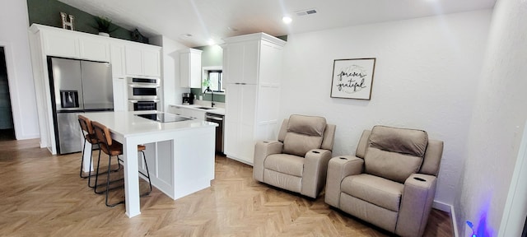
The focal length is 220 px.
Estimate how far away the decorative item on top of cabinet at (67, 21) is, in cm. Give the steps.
Edges: (66, 13), (66, 29)
Real size ~ 30.3 cm
Size in pixels = 29 - 13 = 16 px
Depth = focal length * real size / size in pixels = 220 * 30.3 / 16 = 416.6 cm
